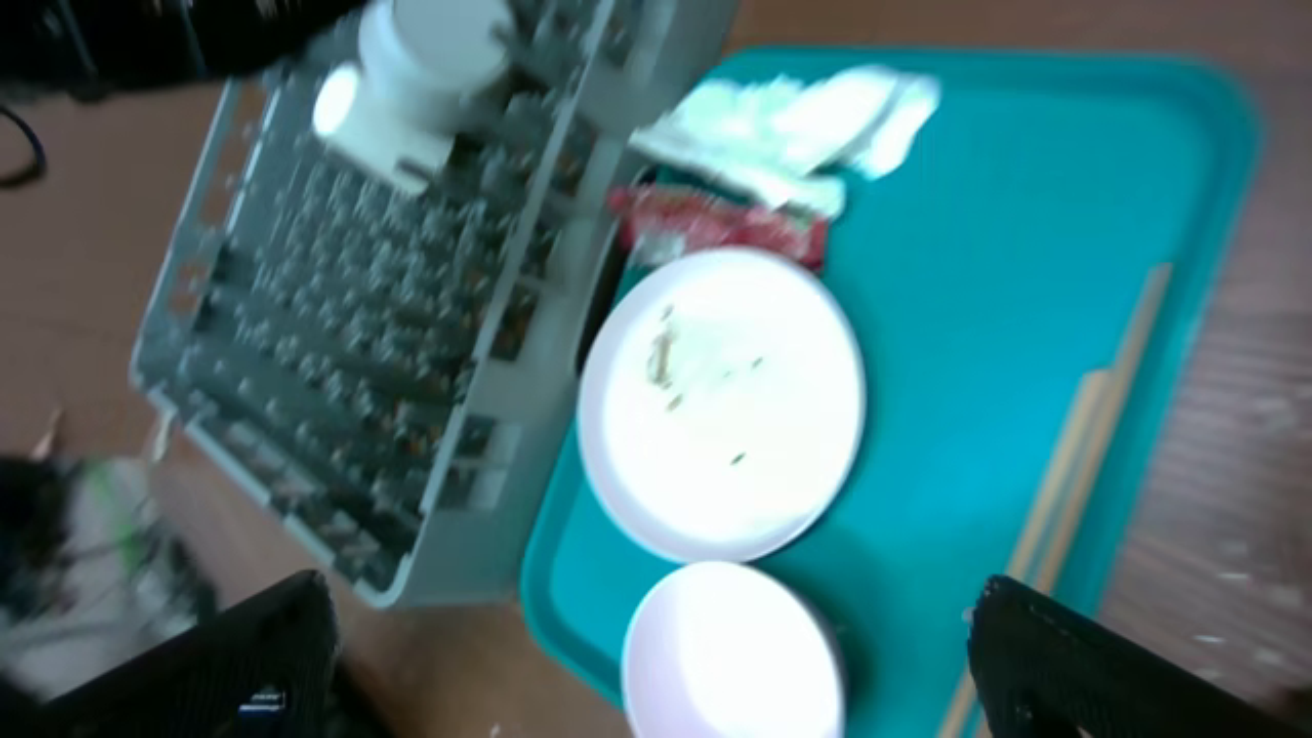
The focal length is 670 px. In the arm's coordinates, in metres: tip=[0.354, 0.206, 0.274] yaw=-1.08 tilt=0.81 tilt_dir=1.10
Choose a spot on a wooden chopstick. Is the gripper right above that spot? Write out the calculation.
Wooden chopstick: at (1095, 417)
Spot straight below the gripper: (945, 536)
Offset right in the image ≈ 0.069 m
Offset up in the image ≈ 0.054 m
Image right, in the arm's axes = (cos(yaw), sin(yaw)) = (cos(-1.08), sin(-1.08)) = (0.471, -0.882)
Image up, in the arm's axes = (-sin(yaw), cos(yaw)) = (0.882, 0.471)
Move = offset right × image right + offset up × image up = 0.069 × (0.471, -0.882) + 0.054 × (0.882, 0.471) = (0.080, -0.035) m
Target = tip + move = (0.354, 0.206) + (0.080, -0.035) = (0.434, 0.171) m
Distance to move = √(0.080² + (-0.035)²) = 0.087 m
Lined up (within 0.02 m)? 0.087 ≥ 0.02, so no
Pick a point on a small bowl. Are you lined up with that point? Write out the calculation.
Small bowl: at (730, 669)
Spot straight below the gripper: (945, 536)
Offset right in the image ≈ -0.113 m
Offset up in the image ≈ -0.073 m
Image right, in the arm's axes = (cos(yaw), sin(yaw)) = (cos(-1.08), sin(-1.08)) = (0.471, -0.882)
Image up, in the arm's axes = (-sin(yaw), cos(yaw)) = (0.882, 0.471)
Move = offset right × image right + offset up × image up = -0.113 × (0.471, -0.882) + (-0.073) × (0.882, 0.471) = (-0.118, 0.065) m
Target = tip + move = (0.354, 0.206) + (-0.118, 0.065) = (0.236, 0.271) m
Distance to move = √((-0.118)² + 0.065²) = 0.135 m
Lined up (within 0.02 m)? 0.135 ≥ 0.02, so no
